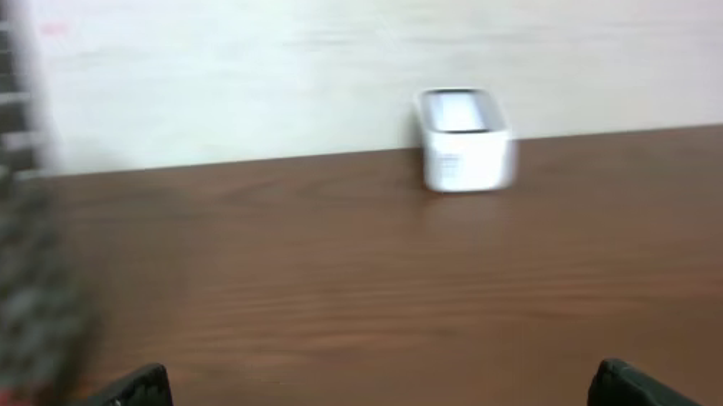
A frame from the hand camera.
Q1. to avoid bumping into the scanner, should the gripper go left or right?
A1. left

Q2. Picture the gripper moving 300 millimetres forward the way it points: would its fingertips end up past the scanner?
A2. no

